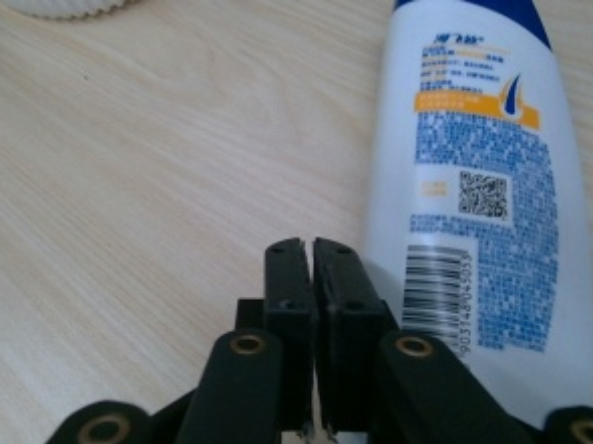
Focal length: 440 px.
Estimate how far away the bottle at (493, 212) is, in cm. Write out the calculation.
Physical size ~ 6.0 cm
Opposite edges: (366, 212), (585, 212)
Size in pixels = 585 - 366 = 219 px
Depth = focal length * physical size / size in pixels = 440 * 6.0 / 219 = 12.1 cm
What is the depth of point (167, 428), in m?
0.06
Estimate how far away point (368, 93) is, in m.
0.17
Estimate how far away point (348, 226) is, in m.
0.15
